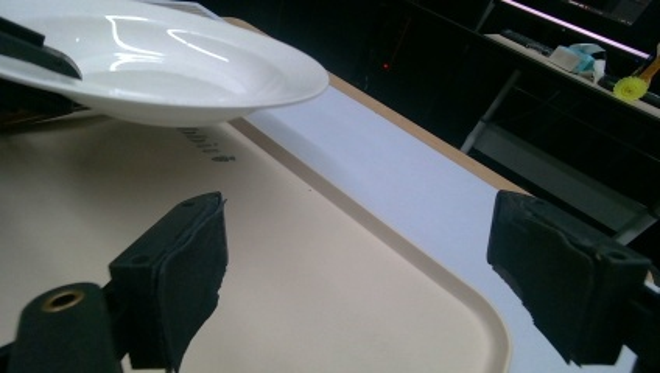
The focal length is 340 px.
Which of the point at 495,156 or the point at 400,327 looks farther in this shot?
the point at 495,156

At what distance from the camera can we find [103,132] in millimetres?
260

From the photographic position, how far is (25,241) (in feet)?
0.580

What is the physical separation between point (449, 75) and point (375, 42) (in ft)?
1.552

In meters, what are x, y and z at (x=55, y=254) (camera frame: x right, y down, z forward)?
(-0.145, 0.036, 0.177)

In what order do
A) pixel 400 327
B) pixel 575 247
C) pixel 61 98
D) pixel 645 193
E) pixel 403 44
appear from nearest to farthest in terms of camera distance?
pixel 575 247, pixel 61 98, pixel 400 327, pixel 645 193, pixel 403 44

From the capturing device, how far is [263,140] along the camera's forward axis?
31.5 centimetres

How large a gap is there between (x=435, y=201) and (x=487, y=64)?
1.467m

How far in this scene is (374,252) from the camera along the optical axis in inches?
10.20

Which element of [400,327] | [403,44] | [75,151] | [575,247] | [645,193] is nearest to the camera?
[575,247]

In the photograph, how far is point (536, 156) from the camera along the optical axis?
157.1 cm

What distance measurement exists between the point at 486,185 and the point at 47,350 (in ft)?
1.441

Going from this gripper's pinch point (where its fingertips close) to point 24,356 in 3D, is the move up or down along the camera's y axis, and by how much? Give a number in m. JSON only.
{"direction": "down", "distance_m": 0.017}

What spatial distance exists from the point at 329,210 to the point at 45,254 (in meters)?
0.181

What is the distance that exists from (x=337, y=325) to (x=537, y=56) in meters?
1.245

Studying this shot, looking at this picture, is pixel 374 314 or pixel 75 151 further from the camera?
pixel 75 151

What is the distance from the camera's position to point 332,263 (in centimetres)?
23.7

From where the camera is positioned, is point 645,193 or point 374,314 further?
point 645,193

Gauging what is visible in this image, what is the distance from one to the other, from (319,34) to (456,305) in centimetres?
190.9

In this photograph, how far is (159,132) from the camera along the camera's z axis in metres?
0.283

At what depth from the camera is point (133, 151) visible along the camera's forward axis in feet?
0.838

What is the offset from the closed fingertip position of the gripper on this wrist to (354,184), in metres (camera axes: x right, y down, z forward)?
(0.015, -0.009, 0.213)

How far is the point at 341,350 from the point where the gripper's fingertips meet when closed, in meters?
0.115

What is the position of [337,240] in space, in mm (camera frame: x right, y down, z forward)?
(6, 41, 256)

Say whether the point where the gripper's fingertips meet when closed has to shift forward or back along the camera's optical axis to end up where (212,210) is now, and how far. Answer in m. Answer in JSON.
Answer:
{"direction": "back", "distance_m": 0.028}

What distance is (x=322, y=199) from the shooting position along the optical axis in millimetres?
287

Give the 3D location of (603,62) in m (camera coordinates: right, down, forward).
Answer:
(0.884, -0.400, 1.086)
